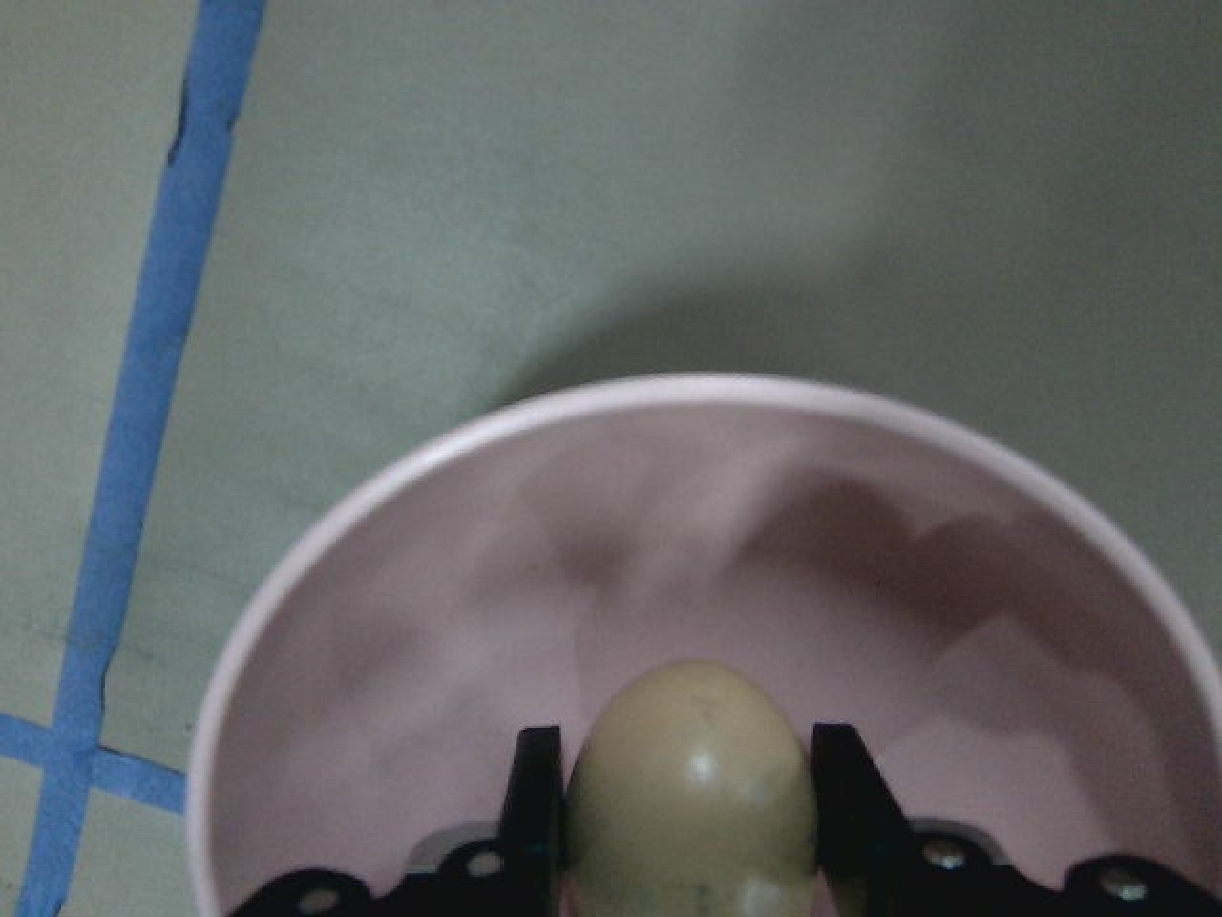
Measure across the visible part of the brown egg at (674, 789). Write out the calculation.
True size ≈ 3.9 cm
Edges: (569, 789), (812, 789)
Apparent size = 812 − 569 = 243 px
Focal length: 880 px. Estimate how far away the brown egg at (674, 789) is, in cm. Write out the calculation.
Distance from the camera = focal length × true size / apparent size = 880 × 3.9 / 243 = 14.1 cm
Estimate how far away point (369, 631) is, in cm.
13.8
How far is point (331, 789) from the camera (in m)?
0.139
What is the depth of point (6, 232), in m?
0.151
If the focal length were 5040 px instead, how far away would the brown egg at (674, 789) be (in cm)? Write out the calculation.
Distance from the camera = focal length × true size / apparent size = 5040 × 3.9 / 243 = 80.9 cm
